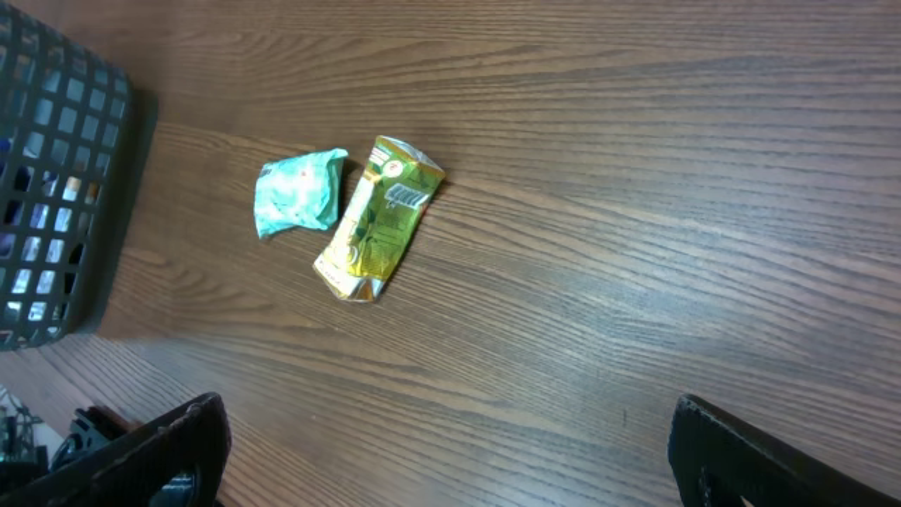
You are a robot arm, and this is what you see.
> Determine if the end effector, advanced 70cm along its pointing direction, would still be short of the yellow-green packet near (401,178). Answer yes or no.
No
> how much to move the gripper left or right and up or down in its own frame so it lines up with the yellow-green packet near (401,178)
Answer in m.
left: 0.037; down: 0.025
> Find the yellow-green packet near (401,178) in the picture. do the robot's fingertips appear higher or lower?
Lower
